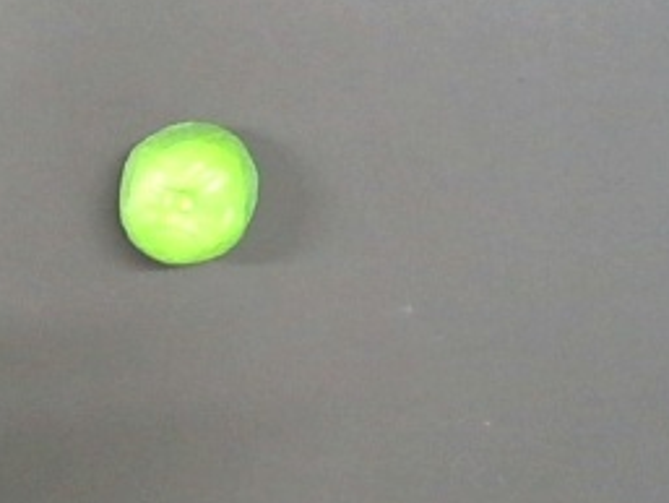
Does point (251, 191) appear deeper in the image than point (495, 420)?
Nope.
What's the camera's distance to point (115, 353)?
Maybe 58.7 centimeters.
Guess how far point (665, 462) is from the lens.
63.9 centimeters.
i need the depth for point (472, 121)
The camera is 58.3 centimeters from point (472, 121).
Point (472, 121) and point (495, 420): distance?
Approximately 18.0 centimeters.
